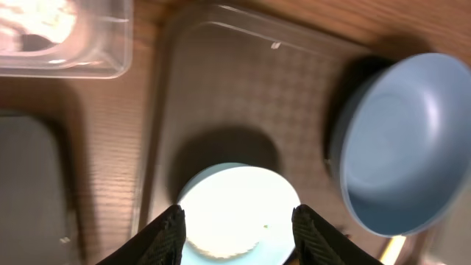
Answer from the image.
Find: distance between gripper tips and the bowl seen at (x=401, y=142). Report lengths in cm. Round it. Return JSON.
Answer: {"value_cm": 31}
